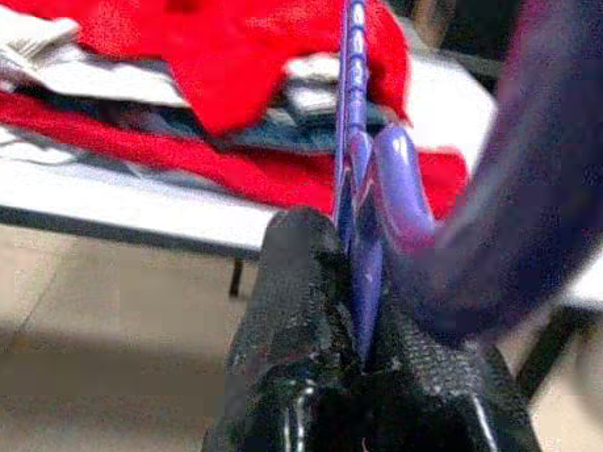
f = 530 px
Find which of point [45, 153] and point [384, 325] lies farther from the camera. For point [45, 153] versus point [384, 325], the deeper object is point [45, 153].
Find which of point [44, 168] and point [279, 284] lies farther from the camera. For point [44, 168] versus point [279, 284], the deeper object is point [44, 168].
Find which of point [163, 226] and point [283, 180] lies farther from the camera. For point [163, 226] versus point [283, 180], the deeper object is point [283, 180].
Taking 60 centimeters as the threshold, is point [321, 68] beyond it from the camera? No.
